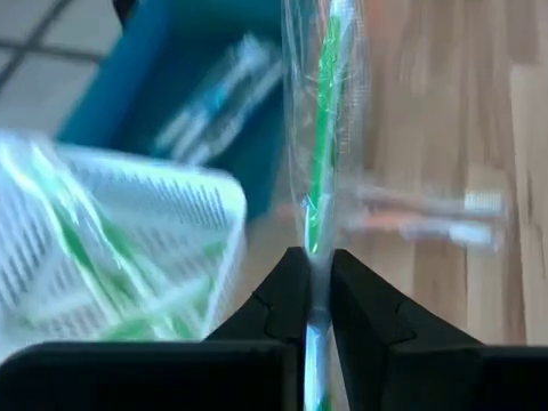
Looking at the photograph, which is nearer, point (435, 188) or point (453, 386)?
point (453, 386)

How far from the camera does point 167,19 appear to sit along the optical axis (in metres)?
0.44

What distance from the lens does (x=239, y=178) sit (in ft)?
1.17

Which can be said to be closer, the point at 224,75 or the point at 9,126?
the point at 224,75

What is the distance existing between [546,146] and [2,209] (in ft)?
1.57

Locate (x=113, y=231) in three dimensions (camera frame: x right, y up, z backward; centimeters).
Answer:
(-11.7, -1.9, -27.3)

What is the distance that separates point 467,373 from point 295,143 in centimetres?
34.3

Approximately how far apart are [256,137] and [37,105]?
1.64 m

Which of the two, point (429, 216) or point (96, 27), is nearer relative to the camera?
point (429, 216)

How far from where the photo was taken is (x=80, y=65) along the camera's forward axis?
171.8 centimetres

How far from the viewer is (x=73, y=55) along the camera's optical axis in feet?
5.76

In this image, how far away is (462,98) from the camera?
387 millimetres

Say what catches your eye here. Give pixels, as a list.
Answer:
- wrapped green toothbrush [323,136]

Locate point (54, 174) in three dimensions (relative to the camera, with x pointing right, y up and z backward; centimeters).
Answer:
(-15.7, 2.2, -26.7)

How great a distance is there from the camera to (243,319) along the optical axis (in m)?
0.07

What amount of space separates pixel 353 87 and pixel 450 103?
10.3 cm

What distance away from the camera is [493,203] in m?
0.33

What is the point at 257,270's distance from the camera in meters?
0.31
